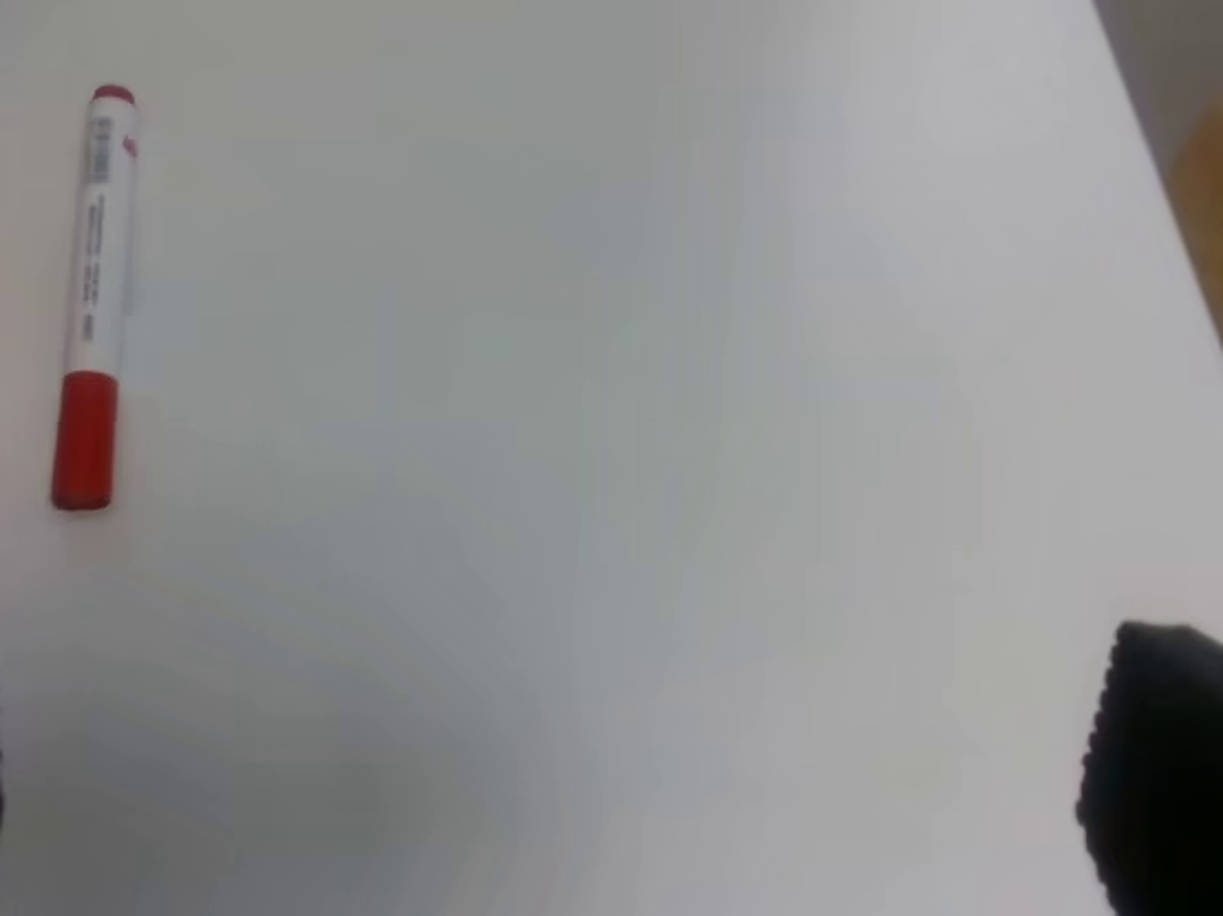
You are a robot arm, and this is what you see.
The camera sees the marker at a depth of 39 cm.
